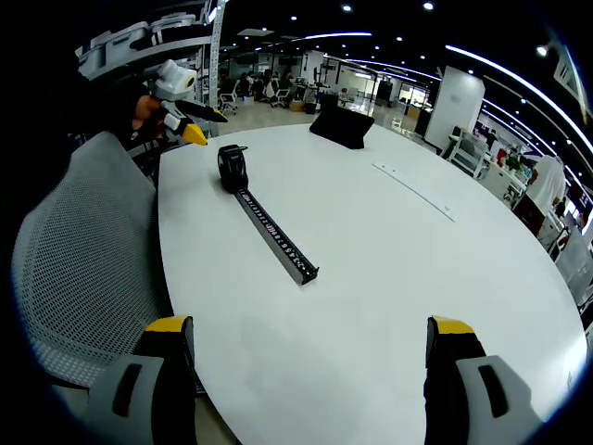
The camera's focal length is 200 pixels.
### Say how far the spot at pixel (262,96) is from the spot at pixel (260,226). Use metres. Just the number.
5.437

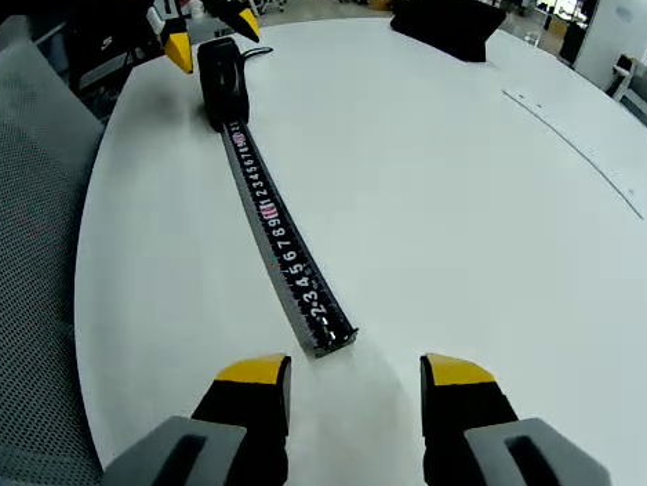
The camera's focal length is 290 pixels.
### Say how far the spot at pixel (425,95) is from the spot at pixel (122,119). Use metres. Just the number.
0.416

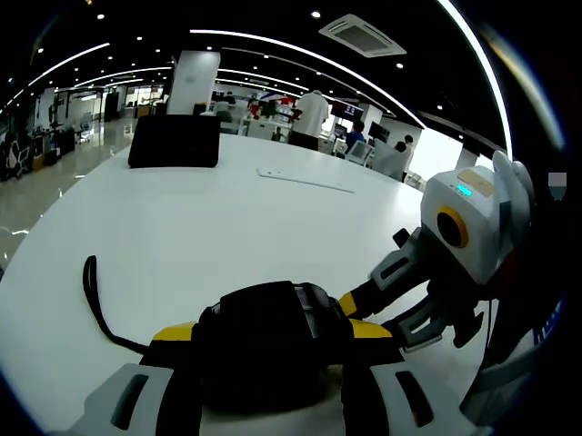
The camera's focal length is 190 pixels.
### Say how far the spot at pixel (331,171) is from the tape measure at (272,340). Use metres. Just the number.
0.705

